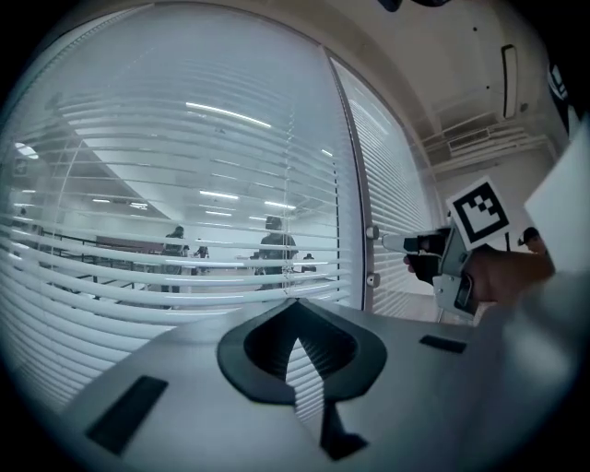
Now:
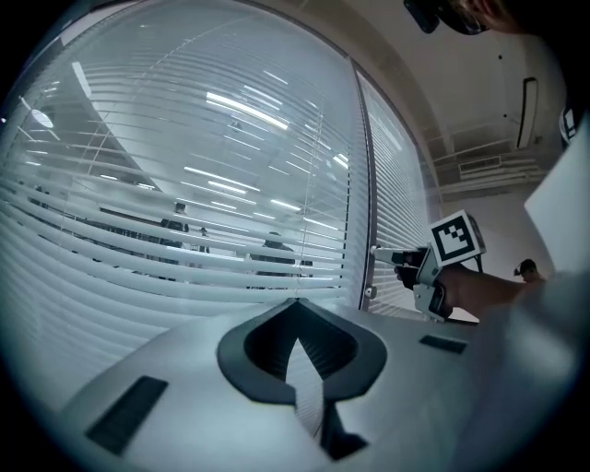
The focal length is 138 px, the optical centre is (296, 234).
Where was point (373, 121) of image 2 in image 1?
[356, 108]
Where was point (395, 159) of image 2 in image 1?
[381, 145]
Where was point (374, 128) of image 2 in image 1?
[357, 116]
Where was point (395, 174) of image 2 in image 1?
[383, 158]
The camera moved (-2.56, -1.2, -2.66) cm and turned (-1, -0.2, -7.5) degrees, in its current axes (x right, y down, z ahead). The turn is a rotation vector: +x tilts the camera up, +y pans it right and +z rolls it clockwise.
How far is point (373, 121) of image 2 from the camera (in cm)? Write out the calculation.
Same point in image 1: (356, 108)
Lens distortion: too large to triangulate
Estimated depth ≈ 41.4 cm
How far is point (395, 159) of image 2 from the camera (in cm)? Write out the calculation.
Same point in image 1: (381, 145)
Lens distortion: too large to triangulate
Estimated depth ≈ 47.0 cm
